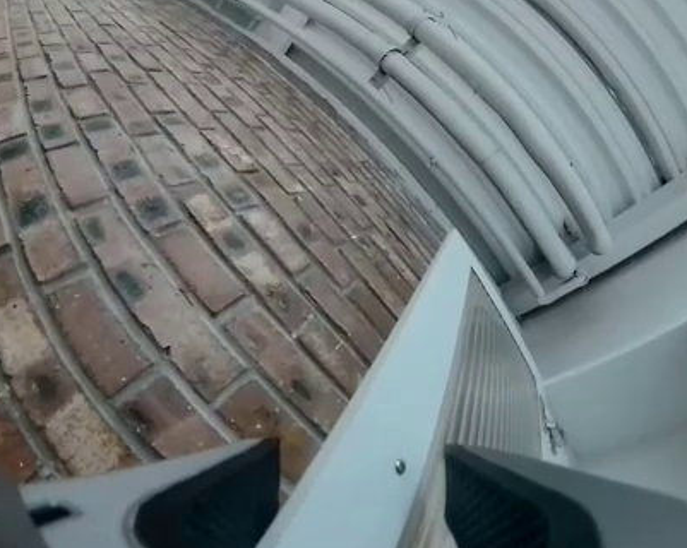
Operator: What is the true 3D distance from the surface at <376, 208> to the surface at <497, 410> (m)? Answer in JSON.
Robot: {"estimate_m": 0.547}
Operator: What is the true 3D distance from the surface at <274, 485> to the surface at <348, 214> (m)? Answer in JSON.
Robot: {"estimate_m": 0.486}
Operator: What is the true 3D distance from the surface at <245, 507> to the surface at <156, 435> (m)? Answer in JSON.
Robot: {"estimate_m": 0.161}
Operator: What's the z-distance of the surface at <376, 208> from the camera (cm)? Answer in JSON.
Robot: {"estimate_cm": 62.5}
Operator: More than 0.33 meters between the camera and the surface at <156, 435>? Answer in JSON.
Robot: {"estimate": false}
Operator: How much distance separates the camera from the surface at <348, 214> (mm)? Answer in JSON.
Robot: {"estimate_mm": 520}
